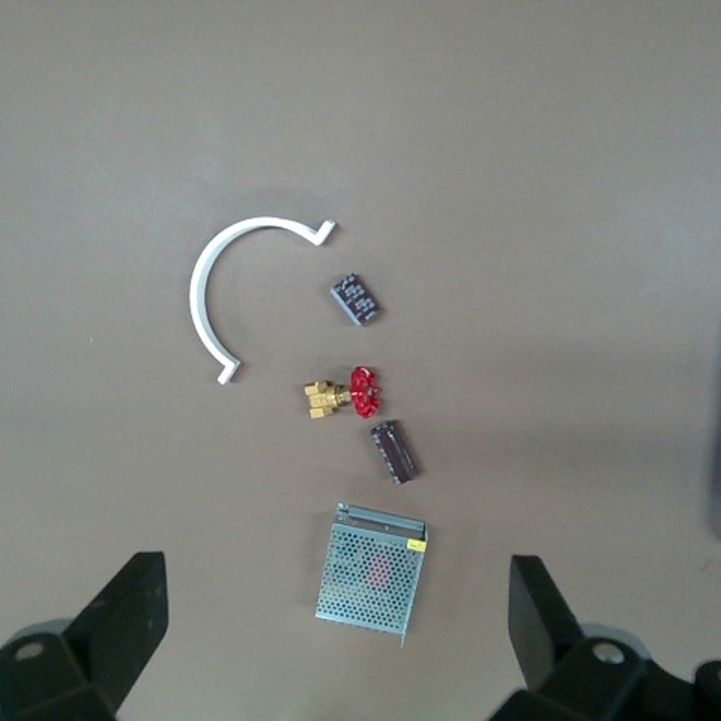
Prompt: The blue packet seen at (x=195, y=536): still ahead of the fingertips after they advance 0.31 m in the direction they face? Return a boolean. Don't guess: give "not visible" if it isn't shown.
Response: not visible

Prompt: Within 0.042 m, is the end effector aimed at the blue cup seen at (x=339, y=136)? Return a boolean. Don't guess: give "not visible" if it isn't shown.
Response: not visible

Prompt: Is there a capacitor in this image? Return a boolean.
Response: true

